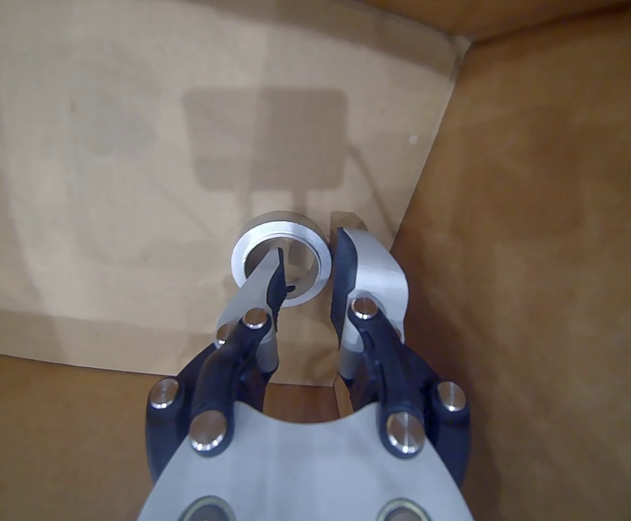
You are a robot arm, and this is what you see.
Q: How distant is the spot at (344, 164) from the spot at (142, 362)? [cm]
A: 17.8 cm
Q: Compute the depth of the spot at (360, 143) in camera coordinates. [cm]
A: 11.3 cm
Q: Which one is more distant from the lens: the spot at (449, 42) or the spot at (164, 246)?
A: The spot at (164, 246)
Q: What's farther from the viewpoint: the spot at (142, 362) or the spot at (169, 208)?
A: The spot at (142, 362)
